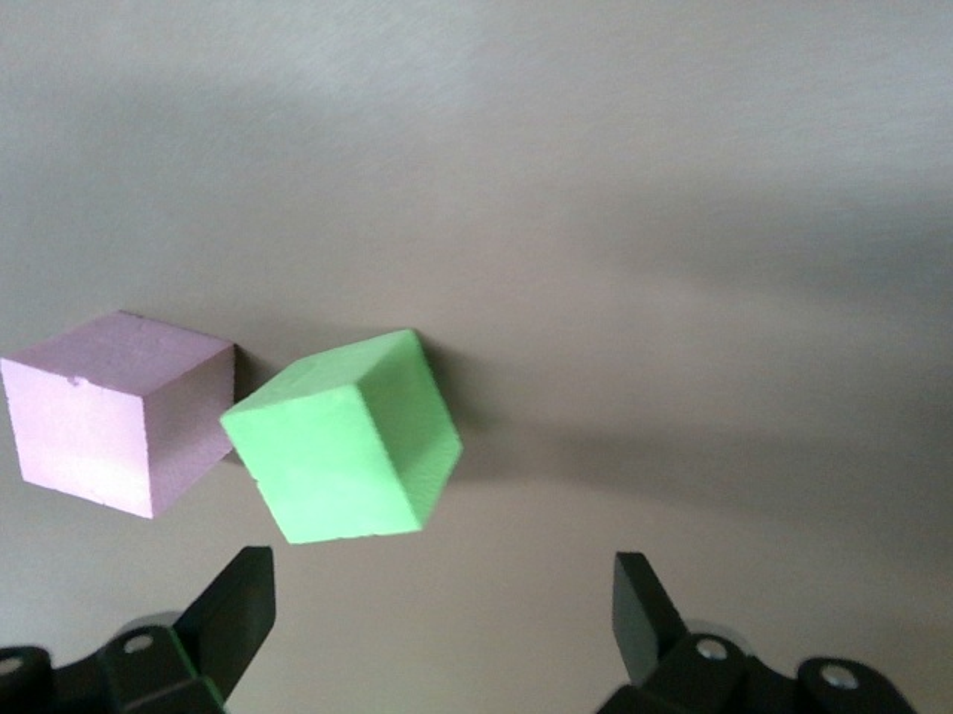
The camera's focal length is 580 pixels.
If a robot misplaced the cube at column 349, row 446 onto the pink block at column 116, row 400's location, which direction in the image fixes it, right or left?
right
If a laser pointer's dot moved from the pink block at column 116, row 400 to the cube at column 349, row 446 on a screen displaying this picture, would it travel right or left?
right
